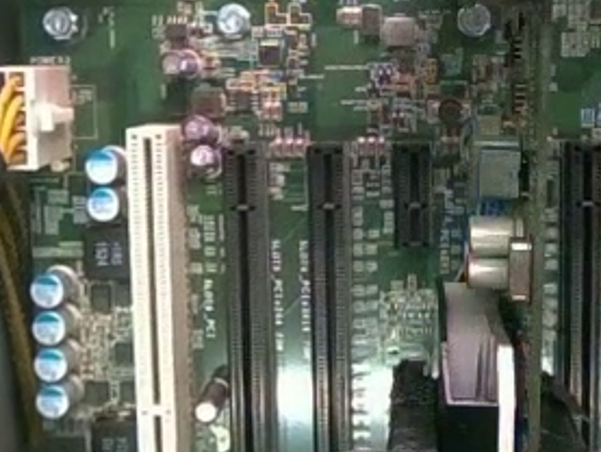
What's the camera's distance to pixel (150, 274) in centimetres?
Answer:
21.0 centimeters.
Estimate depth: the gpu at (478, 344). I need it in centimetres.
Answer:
13.9 centimeters.
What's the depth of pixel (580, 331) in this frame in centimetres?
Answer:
20.7 centimeters.
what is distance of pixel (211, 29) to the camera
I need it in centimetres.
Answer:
21.0 centimeters.
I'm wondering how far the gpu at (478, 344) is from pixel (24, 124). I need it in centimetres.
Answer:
11.3 centimeters.
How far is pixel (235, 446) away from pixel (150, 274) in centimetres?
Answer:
4.9 centimeters.
